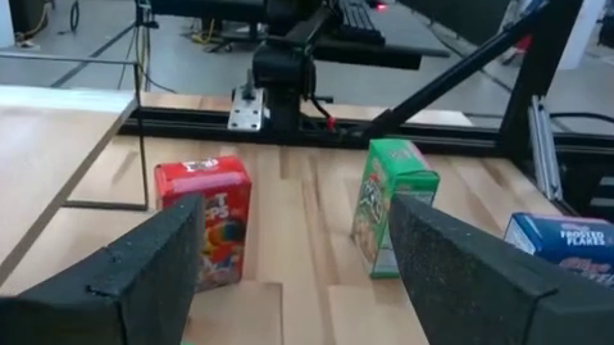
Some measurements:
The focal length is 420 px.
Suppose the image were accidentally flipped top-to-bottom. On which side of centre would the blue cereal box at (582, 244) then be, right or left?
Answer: right
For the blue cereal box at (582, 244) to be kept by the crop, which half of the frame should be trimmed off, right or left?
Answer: left
